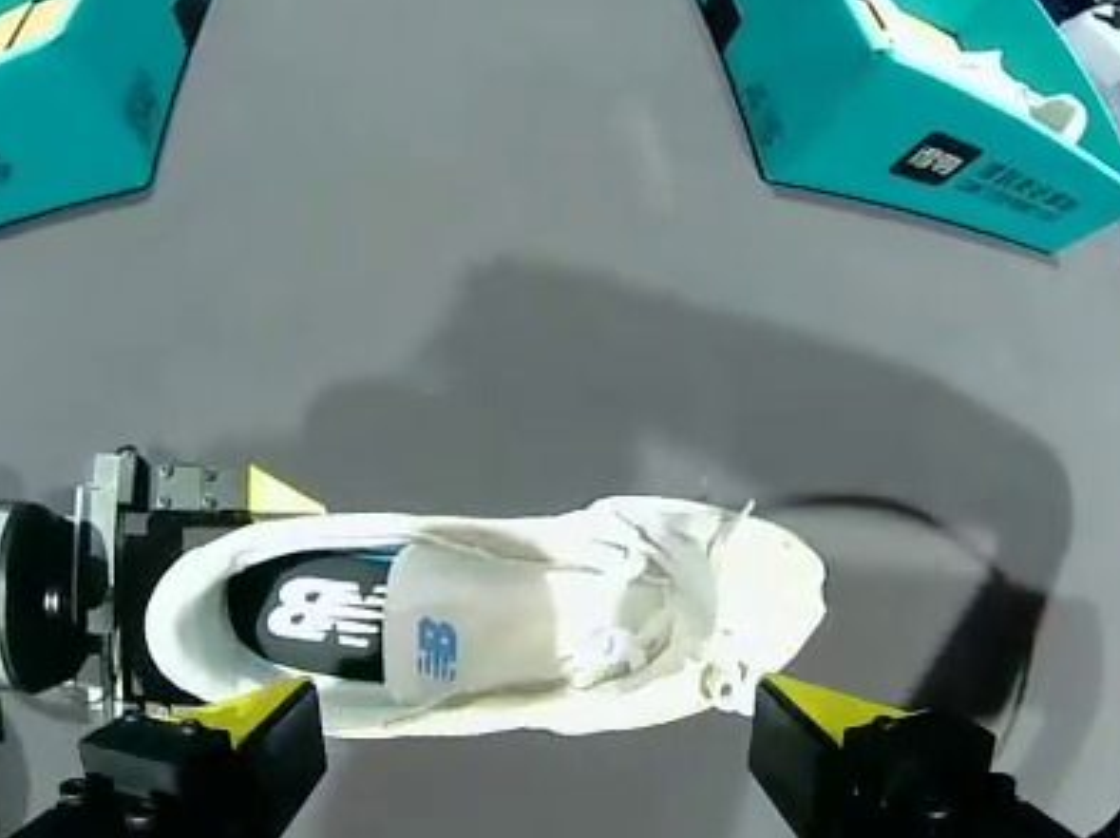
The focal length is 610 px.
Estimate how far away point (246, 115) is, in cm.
30.6
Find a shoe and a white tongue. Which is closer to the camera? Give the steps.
Shoe: at (622, 614), depth ≈ 23.0 cm
White tongue: at (477, 625), depth ≈ 20.1 cm
Compare the depths: 20.1 < 23.0
Closer: white tongue
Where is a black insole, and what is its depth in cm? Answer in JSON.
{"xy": [306, 611], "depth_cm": 23.7}
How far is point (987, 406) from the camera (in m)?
0.356
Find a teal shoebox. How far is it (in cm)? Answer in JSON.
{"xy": [850, 121], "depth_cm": 27.3}
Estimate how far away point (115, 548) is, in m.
0.204
